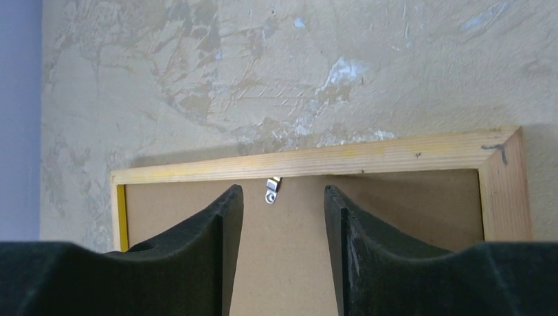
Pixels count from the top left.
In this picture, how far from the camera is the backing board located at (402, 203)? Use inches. About 5.8 in
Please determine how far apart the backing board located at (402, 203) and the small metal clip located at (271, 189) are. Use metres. About 0.085 m
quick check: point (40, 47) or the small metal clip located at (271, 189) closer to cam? The small metal clip located at (271, 189)
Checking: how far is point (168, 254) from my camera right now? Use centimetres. About 6.3 cm
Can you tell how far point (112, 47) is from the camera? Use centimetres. About 34.1 cm
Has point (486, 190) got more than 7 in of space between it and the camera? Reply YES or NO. NO
